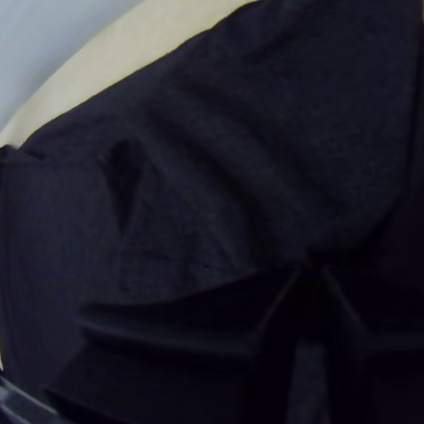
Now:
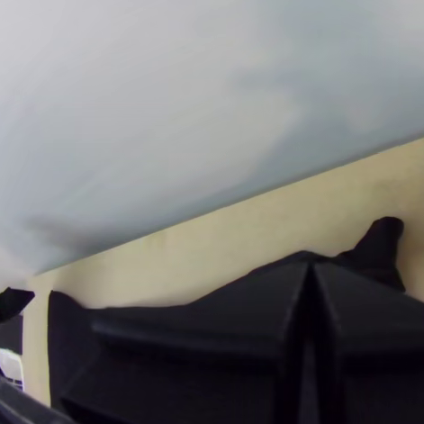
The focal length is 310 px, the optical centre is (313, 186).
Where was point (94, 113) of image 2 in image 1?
out of view
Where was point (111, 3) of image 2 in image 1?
out of view
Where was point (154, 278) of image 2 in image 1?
[89, 75]
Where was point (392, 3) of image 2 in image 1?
out of view
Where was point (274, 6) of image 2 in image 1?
out of view
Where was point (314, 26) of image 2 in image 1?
out of view
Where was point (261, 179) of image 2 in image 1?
out of view
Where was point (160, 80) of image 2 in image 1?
out of view
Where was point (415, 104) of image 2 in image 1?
out of view
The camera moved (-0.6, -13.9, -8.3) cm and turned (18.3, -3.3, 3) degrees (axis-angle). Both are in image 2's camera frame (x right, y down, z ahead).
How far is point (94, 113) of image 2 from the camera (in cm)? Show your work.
Same point in image 1: out of view, so can't triangulate
Estimated depth ≈ 25.9 cm
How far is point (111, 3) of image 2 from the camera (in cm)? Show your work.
Same point in image 1: out of view, so can't triangulate
Estimated depth ≈ 17.8 cm
